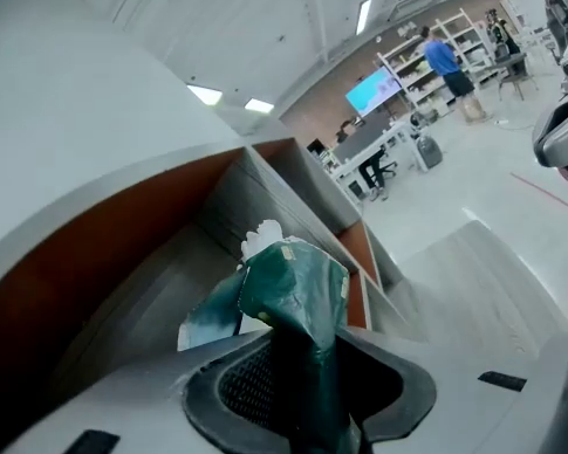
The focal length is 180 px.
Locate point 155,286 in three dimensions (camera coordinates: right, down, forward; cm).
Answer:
(-13.5, 5.8, 15.9)

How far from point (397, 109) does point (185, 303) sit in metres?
5.411

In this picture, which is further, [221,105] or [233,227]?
[221,105]

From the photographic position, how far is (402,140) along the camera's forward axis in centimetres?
235.8

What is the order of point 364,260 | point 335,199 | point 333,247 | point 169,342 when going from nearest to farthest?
point 169,342 → point 333,247 → point 364,260 → point 335,199

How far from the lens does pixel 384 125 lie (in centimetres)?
191.7

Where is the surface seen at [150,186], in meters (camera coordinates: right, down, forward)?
(-0.078, -0.024, 0.092)

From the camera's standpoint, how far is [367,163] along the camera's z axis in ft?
8.623

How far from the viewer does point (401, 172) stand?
257.6 cm

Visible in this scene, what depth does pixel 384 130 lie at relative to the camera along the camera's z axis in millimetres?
1944

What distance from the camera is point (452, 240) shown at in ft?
1.426

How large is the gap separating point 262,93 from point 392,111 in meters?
3.176

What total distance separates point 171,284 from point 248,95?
409.6 cm

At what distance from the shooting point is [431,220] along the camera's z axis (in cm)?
142.0

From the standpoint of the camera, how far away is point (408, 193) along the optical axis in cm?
202.3

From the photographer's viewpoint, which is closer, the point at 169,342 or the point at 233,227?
the point at 169,342

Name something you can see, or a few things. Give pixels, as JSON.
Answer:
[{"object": "pack", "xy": [295, 283]}]

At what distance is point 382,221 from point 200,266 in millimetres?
2294
